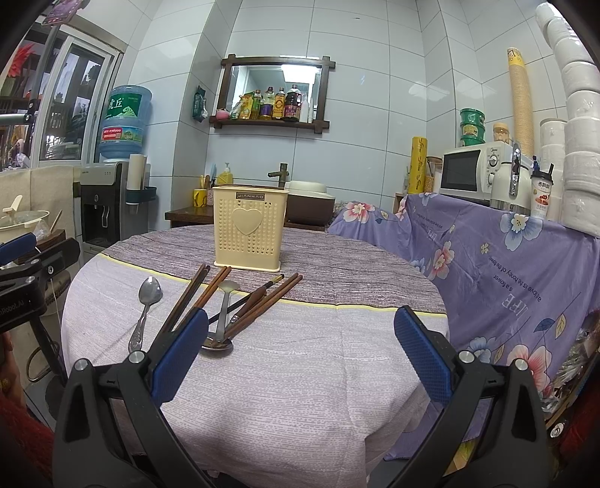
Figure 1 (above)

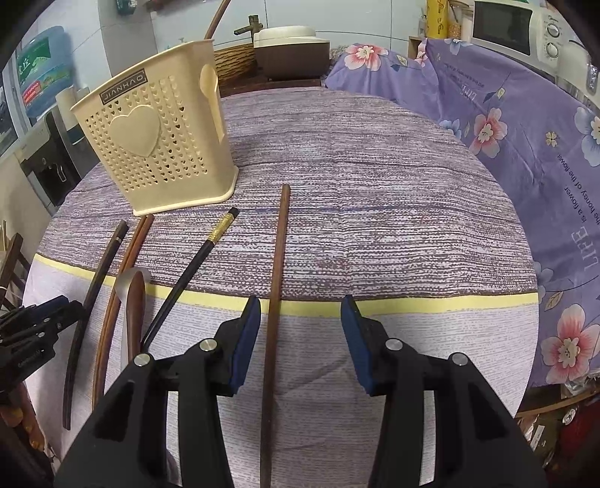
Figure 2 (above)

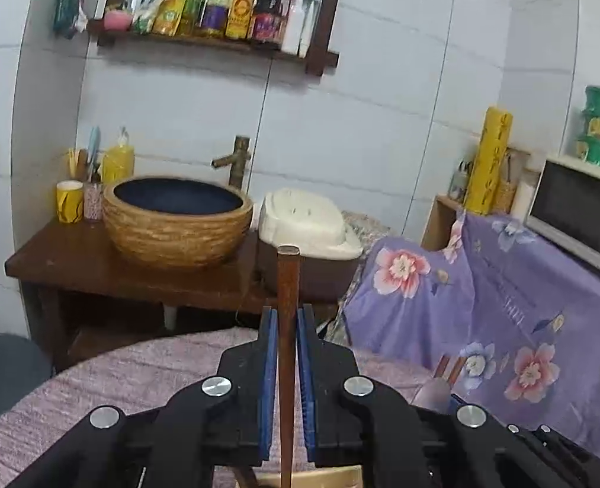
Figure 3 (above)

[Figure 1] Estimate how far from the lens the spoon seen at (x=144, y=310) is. 9.8 in
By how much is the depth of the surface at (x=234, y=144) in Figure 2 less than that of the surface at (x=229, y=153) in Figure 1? 43.1 in
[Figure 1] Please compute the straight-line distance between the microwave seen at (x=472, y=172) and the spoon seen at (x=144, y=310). 45.3 in
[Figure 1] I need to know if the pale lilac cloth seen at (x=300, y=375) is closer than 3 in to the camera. no
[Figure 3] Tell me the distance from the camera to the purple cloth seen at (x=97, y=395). 16.5 in
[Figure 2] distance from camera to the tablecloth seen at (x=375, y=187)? 8.5 in
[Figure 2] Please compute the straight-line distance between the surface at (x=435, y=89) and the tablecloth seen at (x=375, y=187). 28.9 in
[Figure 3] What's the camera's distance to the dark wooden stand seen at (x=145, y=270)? 30.3 in
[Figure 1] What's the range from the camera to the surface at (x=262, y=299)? 13.2 in
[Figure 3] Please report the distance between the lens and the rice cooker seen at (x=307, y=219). 29.3 in
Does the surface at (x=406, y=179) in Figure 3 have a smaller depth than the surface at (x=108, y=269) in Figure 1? no
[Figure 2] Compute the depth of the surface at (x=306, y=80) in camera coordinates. 23.1 in
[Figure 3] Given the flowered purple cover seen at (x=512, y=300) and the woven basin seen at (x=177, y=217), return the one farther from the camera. the flowered purple cover
